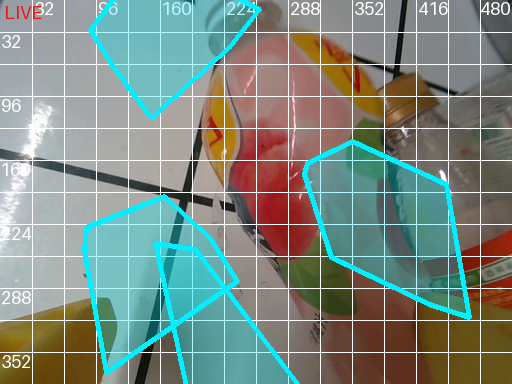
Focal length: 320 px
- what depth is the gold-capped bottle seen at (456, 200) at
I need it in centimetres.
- 12.7 cm
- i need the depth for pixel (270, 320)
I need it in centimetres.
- 14.4 cm
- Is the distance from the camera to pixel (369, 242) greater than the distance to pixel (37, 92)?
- no
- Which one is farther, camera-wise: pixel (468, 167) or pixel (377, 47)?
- pixel (377, 47)
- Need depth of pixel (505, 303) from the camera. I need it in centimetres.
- 11.3 cm
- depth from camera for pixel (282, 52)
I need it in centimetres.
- 9.8 cm
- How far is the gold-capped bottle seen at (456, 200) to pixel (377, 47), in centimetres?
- 10.5 cm
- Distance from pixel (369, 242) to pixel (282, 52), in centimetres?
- 6.4 cm
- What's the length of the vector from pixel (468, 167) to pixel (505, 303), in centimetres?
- 5.4 cm
